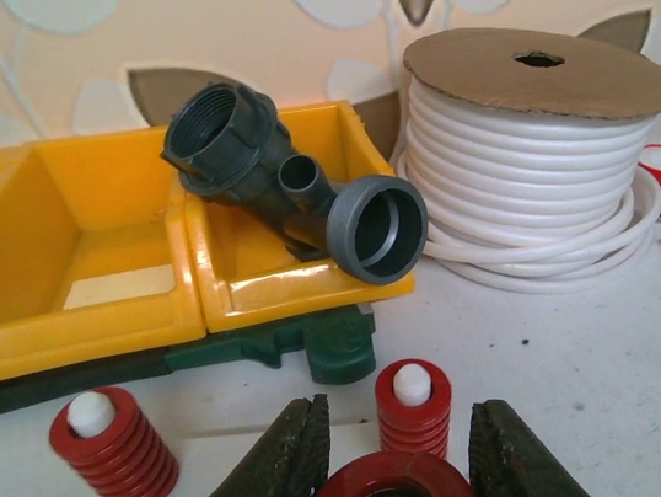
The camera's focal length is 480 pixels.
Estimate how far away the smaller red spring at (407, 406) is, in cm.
18.2
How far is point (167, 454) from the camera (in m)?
0.205
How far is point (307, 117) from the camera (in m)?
0.373
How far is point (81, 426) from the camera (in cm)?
17.1
